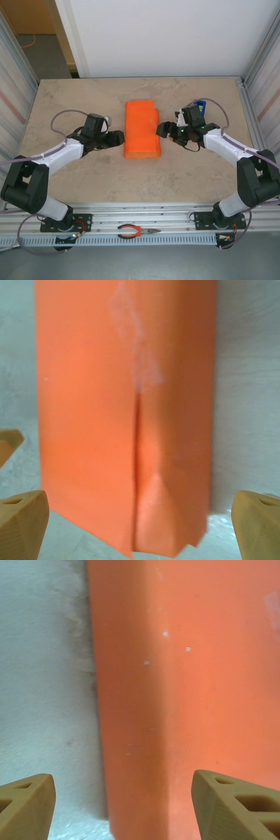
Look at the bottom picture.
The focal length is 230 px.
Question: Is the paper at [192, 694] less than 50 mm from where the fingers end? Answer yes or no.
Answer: no

